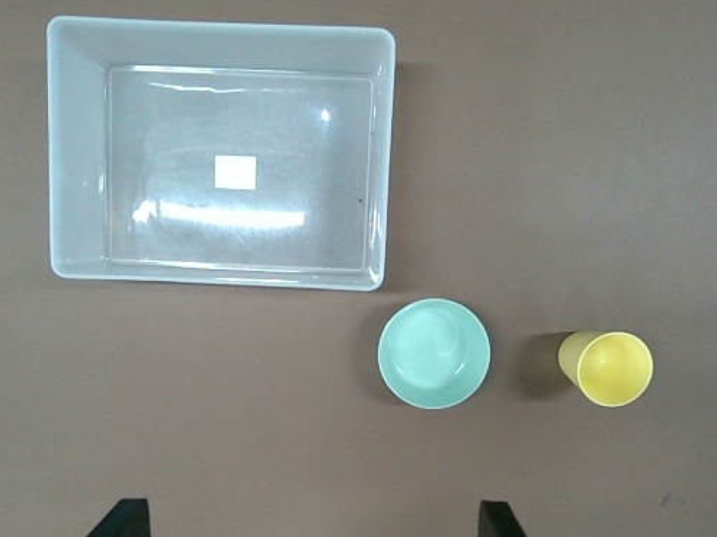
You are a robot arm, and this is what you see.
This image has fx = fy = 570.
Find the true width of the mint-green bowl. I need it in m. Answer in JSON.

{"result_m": 0.123}

